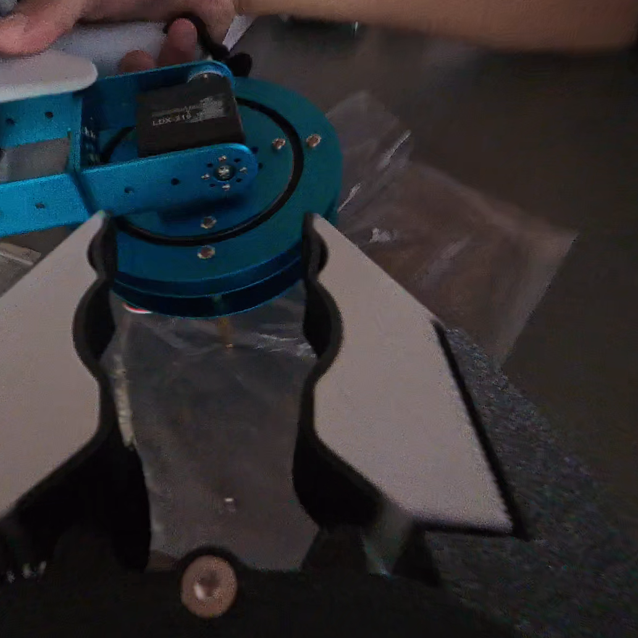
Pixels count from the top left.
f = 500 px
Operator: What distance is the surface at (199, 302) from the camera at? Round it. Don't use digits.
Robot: eighteen centimetres
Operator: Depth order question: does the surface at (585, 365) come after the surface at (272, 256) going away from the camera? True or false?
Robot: true
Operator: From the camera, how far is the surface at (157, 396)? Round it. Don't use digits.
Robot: twenty-three centimetres
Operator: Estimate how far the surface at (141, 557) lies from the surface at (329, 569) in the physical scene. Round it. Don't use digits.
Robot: seventeen centimetres
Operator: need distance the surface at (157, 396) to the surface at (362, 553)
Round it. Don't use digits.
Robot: eighteen centimetres
